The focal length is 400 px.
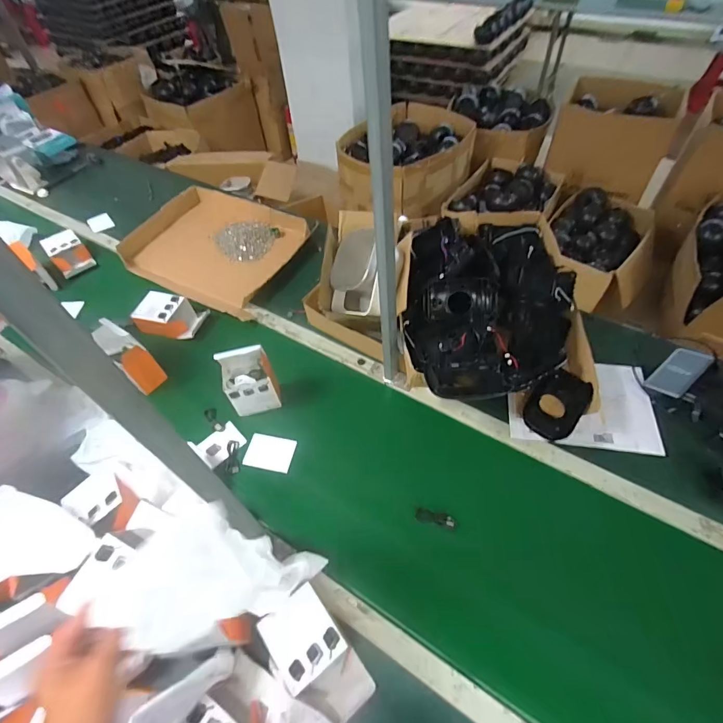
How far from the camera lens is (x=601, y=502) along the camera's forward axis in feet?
2.529

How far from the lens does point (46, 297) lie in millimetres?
275

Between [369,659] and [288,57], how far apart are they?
2868mm

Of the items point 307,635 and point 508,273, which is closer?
point 307,635

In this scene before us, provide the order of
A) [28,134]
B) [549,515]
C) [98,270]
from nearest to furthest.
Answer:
[549,515] < [98,270] < [28,134]

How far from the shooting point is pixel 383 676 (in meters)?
0.654

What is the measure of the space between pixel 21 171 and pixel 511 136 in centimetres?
207.3

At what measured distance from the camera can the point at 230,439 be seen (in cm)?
87.2

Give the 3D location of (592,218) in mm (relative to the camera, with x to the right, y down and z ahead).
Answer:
(1015, -629, 1773)

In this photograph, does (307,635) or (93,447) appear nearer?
(307,635)

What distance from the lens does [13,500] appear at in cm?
61.5

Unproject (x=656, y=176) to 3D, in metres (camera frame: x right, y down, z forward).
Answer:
(1.509, -0.950, 2.068)

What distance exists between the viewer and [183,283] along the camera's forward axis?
1.146 meters

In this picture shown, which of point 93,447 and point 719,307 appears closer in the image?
point 93,447

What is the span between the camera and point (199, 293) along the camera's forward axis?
1.123 metres

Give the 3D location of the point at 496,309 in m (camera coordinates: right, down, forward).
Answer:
(0.290, -0.111, 0.864)

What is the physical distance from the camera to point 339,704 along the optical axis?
59.4cm

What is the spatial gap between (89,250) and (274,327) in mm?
712

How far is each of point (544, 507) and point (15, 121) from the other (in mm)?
2188

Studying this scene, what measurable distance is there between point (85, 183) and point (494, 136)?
5.974ft

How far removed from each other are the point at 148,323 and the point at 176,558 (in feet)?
2.012

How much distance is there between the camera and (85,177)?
1.559 metres

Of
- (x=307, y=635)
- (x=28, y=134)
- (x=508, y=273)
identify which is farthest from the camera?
(x=28, y=134)
